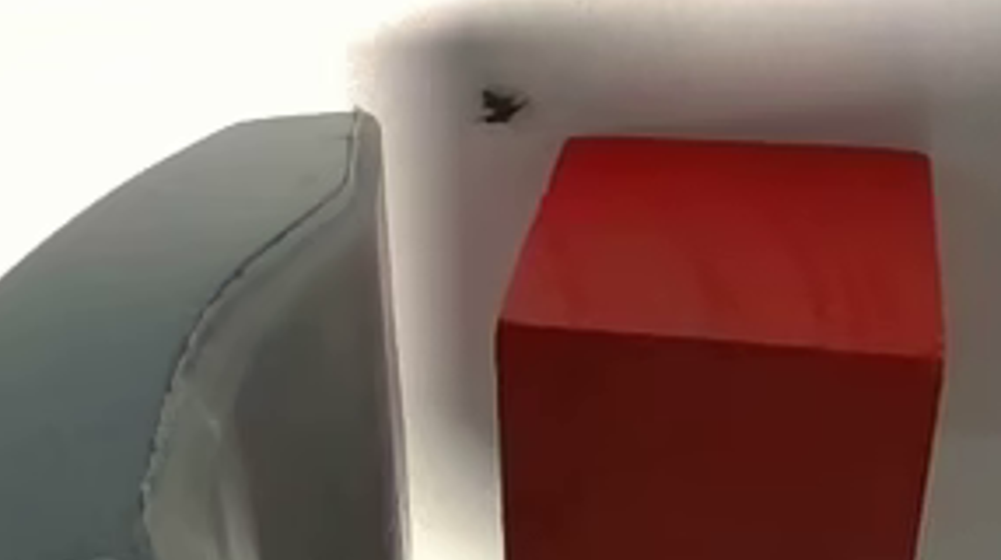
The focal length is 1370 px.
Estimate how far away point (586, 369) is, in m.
0.124
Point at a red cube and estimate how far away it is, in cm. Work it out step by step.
Location: (726, 397)
Edge pixels: (497, 374), (936, 418)
Span in the image = √((936 − 497)² + (418 − 374)²) = 441 px
Real span ≈ 3.8 cm
Depth = focal length × real span ÷ span in the image = 1370 × 3.8 ÷ 441 = 11.8 cm
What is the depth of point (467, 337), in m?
0.181
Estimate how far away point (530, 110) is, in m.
0.160
